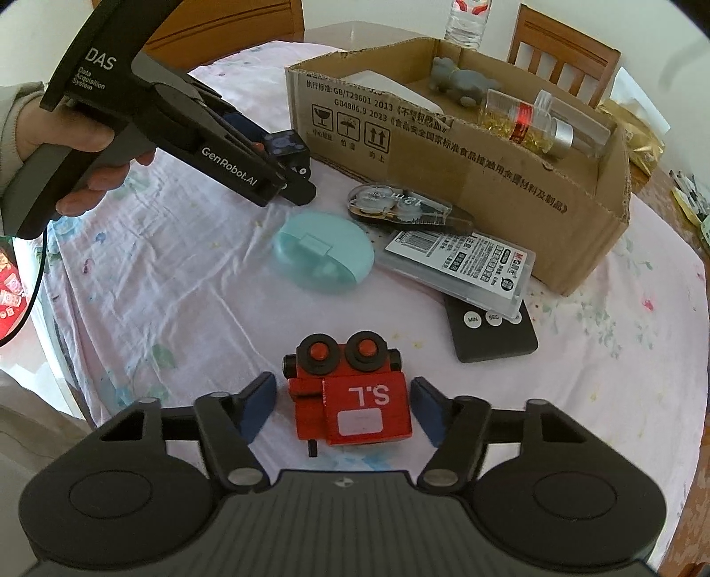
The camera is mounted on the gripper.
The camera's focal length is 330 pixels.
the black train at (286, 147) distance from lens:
22.1cm
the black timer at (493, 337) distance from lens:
16.8cm
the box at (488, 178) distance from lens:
16.7cm
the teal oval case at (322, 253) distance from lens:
17.8cm
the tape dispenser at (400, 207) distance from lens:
19.9cm
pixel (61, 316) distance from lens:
17.2cm
